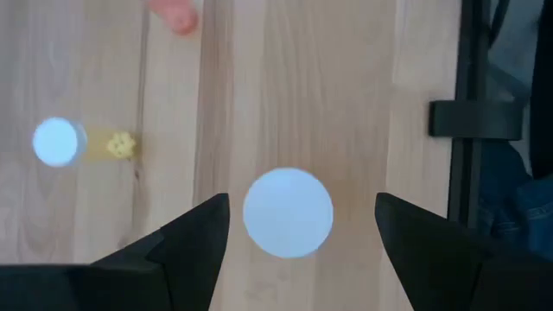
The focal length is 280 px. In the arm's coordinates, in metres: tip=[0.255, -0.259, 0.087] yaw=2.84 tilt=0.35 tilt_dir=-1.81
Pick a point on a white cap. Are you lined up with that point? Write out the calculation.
White cap: pixel (287, 202)
Where the gripper would land: (301, 197)
Error right in the picture ≈ -0.006 m
Error up in the picture ≈ -0.003 m
Picture right, in the arm's axes = (cos(yaw), sin(yaw)) = (cos(2.84), sin(2.84)) = (-0.955, 0.297)
Picture up, in the arm's axes = (-sin(yaw), cos(yaw)) = (-0.297, -0.955)
Move = error right × picture right + error up × picture up = -0.006 × (-0.955, 0.297) + (-0.003) × (-0.297, -0.955) = (0.007, 0.001) m
New position = tip + move = (0.255, -0.259) + (0.007, 0.001) = (0.262, -0.258) m
Length of the move = √(0.007² + 0.001²) = 0.007 m
Lined up (within 0.02 m)? 0.007 < 0.02, so yes
